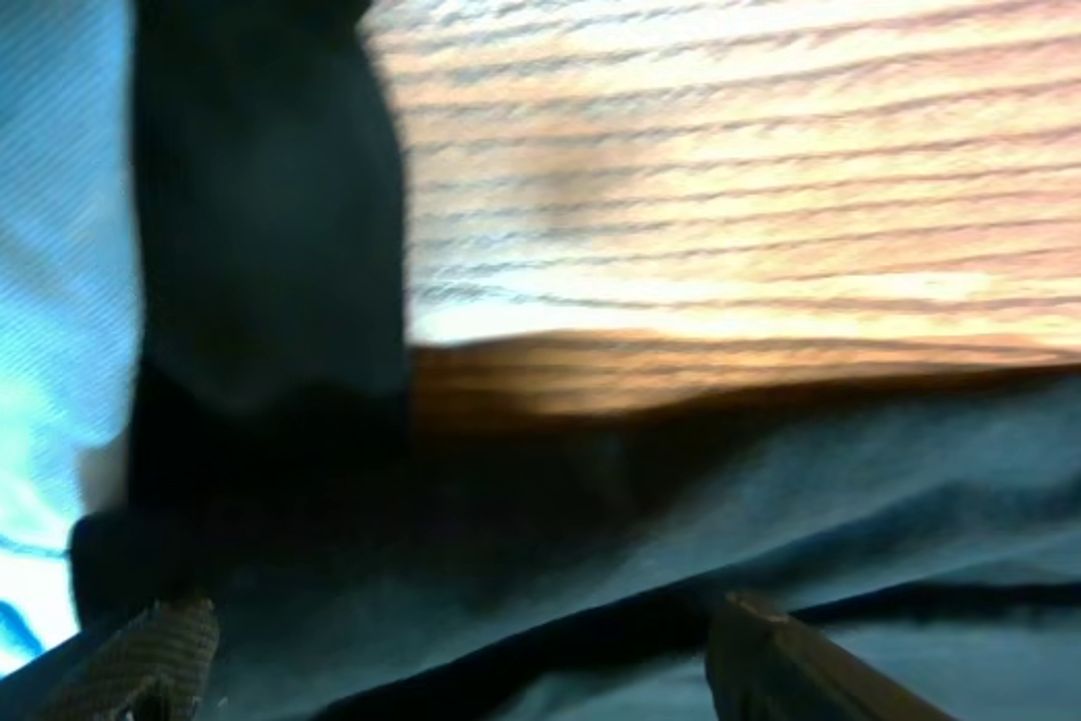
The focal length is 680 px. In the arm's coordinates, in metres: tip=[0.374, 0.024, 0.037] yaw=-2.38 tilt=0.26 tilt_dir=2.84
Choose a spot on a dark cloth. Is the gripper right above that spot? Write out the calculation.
Dark cloth: at (729, 479)
Spot straight below the gripper: (428, 400)
Offset right in the picture: about 0.061 m
Offset up in the picture: about -0.018 m
Picture right, in the arm's axes = (cos(yaw), sin(yaw)) = (cos(-2.38), sin(-2.38)) = (-0.724, -0.690)
Picture up, in the arm's axes = (-sin(yaw), cos(yaw)) = (0.690, -0.724)
Move = offset right * picture right + offset up * picture up = 0.061 * (-0.724, -0.690) + (-0.018) * (0.690, -0.724) = (-0.057, -0.029) m
New position = tip + move = (0.374, 0.024) + (-0.057, -0.029) = (0.317, -0.005) m
Length of the move = sqrt((-0.057)^2 + (-0.029)^2) = 0.064 m
Lined up (within 0.02 m)? 0.064 >= 0.02, so no
